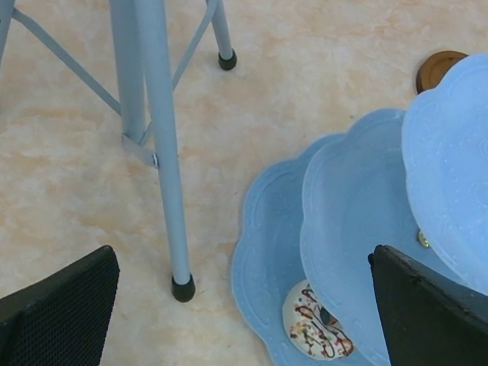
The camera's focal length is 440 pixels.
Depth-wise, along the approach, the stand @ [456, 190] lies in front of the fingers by 6.5 cm.
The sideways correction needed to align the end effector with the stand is 10.7 cm to the right.
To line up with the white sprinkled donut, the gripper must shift right.
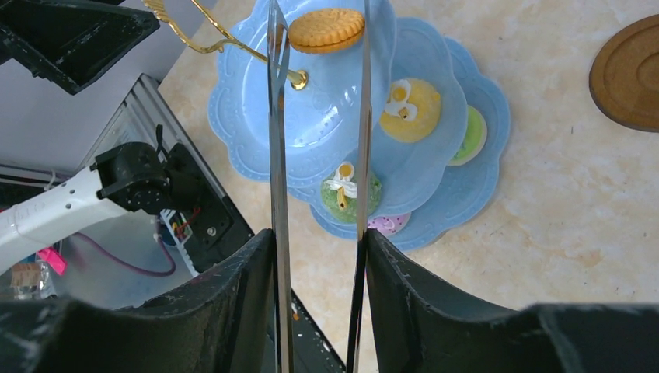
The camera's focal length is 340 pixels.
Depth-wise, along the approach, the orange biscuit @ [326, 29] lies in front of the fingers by 10.7 cm.
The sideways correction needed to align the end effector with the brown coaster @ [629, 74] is 28.5 cm to the right.
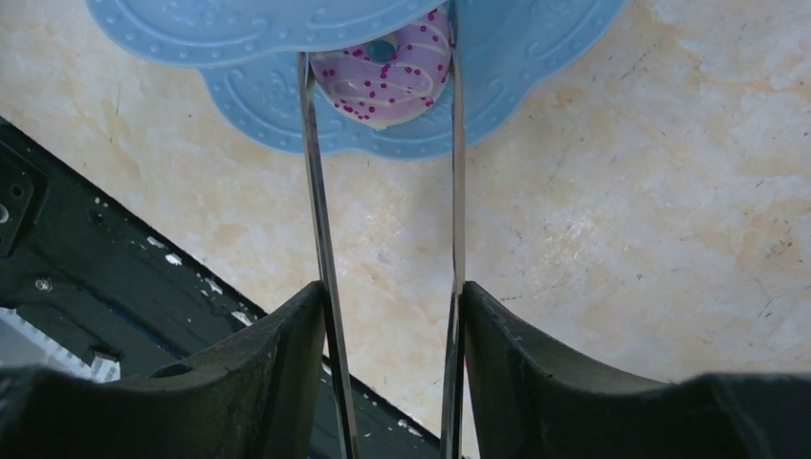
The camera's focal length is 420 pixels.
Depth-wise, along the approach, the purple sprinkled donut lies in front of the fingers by 7.8 cm.
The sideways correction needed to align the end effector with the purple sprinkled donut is 0.3 cm to the left.
